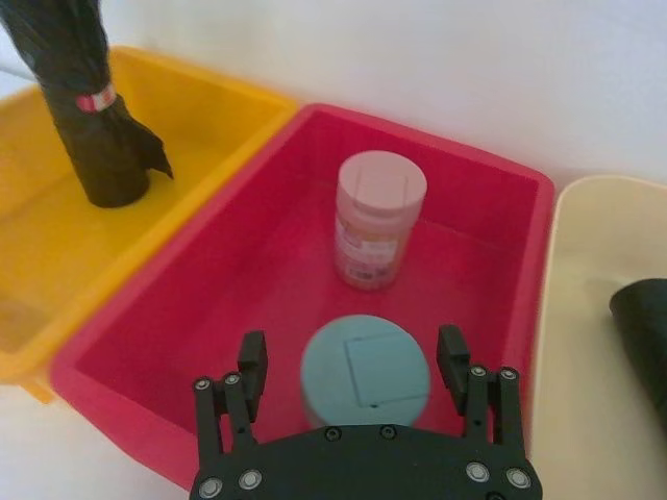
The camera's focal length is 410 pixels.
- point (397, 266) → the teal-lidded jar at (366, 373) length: 4.9 in
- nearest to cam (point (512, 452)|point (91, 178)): Point (512, 452)
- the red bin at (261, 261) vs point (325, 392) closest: Point (325, 392)
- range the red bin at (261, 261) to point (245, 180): 2.6 in
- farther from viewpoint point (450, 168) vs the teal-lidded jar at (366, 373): Point (450, 168)
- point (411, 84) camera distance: 11.8 in
